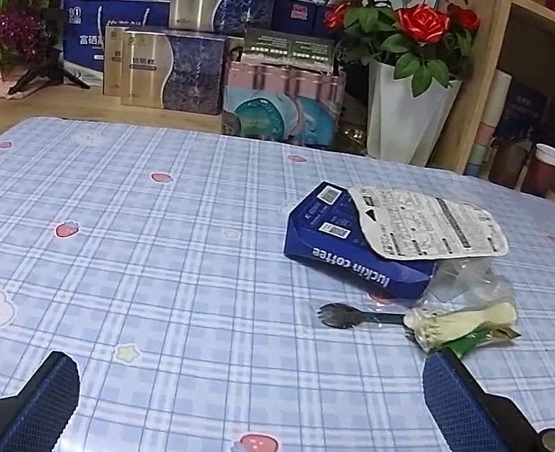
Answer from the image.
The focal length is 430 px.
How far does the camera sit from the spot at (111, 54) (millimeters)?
829
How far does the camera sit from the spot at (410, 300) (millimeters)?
407
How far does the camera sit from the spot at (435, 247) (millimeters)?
400
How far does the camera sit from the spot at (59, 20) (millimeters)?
854
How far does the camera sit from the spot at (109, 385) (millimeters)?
266
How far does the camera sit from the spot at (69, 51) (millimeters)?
894
